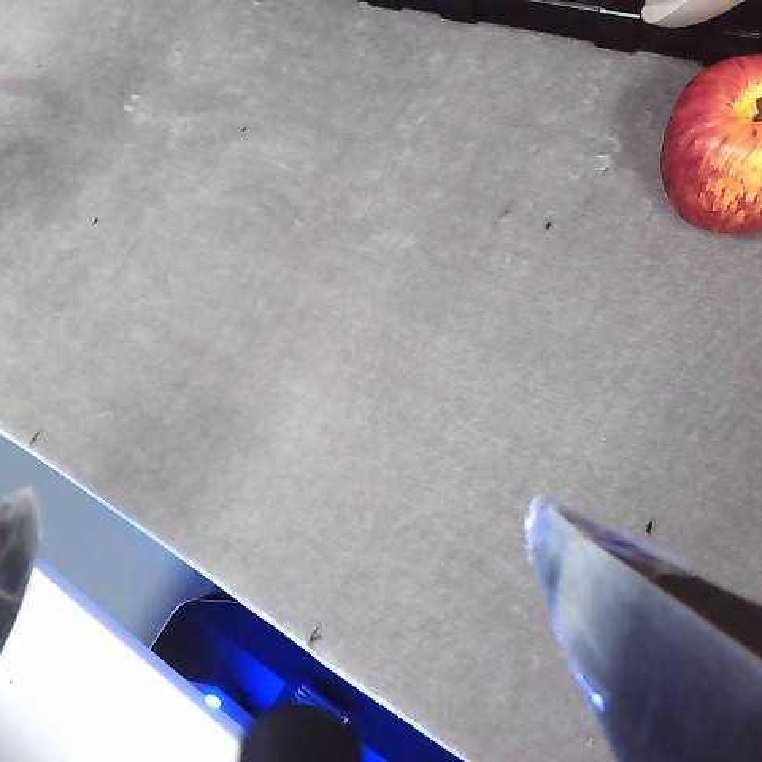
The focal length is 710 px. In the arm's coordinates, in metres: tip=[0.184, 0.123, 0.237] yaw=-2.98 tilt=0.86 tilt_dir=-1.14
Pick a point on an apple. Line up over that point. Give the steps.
Apple: pixel (723, 154)
Going straight down, the gripper lands at: (429, 644)
Error right in the picture ≈ 0.148 m
Error up in the picture ≈ 0.190 m
Picture right, in the arm's axes = (cos(yaw), sin(yaw)) = (cos(-2.98), sin(-2.98)) = (-0.987, -0.161)
Picture up, in the arm's axes = (-sin(yaw), cos(yaw)) = (0.161, -0.987)
Move = error right * picture right + error up * picture up = 0.148 * (-0.987, -0.161) + 0.190 * (0.161, -0.987) = (-0.115, -0.211) m
New position = tip + move = (0.184, 0.123) + (-0.115, -0.211) = (0.069, -0.088) m
Distance to move = sqrt((-0.115)^2 + (-0.211)^2) = 0.240 m
Already lined up (within 0.02 m)? 0.240 >= 0.02, so no
